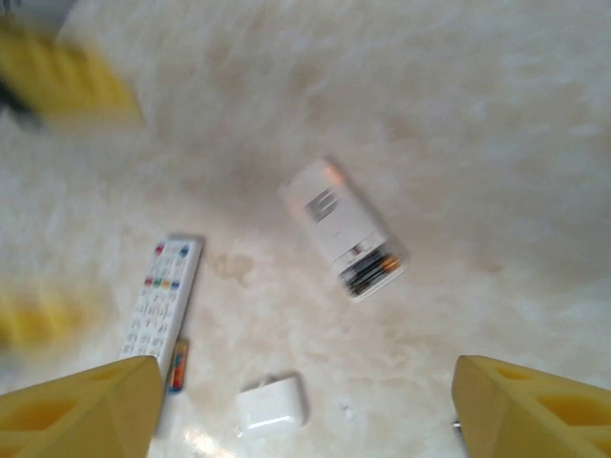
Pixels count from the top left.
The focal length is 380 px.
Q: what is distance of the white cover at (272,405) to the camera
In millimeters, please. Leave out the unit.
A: 293
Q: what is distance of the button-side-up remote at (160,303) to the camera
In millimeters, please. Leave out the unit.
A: 342
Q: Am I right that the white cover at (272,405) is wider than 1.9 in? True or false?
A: false
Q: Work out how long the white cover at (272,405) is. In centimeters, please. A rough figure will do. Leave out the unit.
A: 5
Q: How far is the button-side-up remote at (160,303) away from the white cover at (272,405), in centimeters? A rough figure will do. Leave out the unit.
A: 14
